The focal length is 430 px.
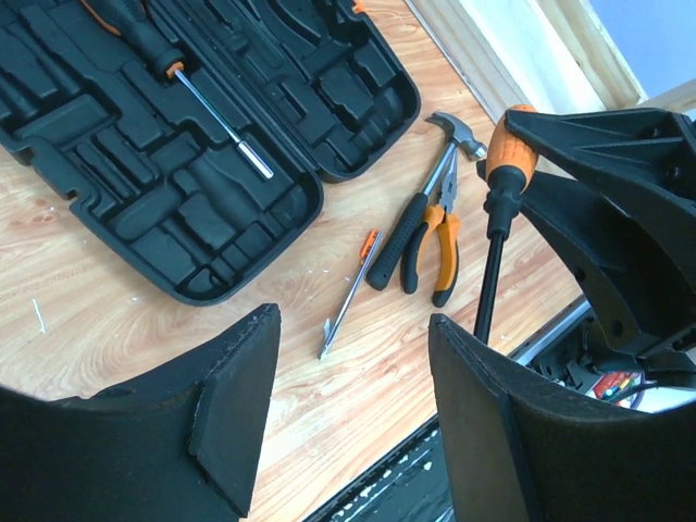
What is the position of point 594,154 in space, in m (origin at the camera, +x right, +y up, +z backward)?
(0.114, 0.052, -0.200)

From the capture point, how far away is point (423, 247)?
1.341 feet

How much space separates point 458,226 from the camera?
0.419 m

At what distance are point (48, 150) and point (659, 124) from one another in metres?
0.335

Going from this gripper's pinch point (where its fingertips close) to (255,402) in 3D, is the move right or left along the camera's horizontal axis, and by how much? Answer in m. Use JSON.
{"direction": "left", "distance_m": 0.026}

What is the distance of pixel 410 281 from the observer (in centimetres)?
38.3

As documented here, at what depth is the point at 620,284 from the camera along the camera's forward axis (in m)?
0.200

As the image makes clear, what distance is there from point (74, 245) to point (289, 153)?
162 mm

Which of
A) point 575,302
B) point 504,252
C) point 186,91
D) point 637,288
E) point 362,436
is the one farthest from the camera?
point 575,302

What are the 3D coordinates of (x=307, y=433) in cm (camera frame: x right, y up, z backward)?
(-3.7, -13.0, -32.7)

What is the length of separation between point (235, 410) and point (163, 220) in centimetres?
23.1

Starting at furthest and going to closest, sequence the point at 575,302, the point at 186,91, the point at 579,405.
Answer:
the point at 575,302, the point at 186,91, the point at 579,405

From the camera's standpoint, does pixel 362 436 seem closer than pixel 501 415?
No

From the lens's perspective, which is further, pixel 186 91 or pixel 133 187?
pixel 186 91

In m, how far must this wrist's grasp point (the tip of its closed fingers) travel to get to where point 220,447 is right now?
0.071

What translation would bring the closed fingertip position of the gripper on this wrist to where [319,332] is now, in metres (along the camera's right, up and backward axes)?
(-0.028, -0.036, -0.198)

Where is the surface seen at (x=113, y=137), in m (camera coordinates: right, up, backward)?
(-0.157, 0.083, -0.275)

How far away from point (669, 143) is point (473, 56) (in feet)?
1.045

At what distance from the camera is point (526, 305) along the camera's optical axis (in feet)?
1.548

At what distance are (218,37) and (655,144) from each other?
0.302 metres

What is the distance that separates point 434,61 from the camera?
472 mm

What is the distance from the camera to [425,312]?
403 millimetres

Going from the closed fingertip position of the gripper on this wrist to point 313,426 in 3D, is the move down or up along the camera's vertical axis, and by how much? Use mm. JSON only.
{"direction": "down", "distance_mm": 108}

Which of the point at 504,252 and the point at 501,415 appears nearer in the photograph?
the point at 501,415

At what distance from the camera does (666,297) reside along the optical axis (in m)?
0.190

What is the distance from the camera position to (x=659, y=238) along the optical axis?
17.6 cm

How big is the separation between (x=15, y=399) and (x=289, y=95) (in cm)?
34.3
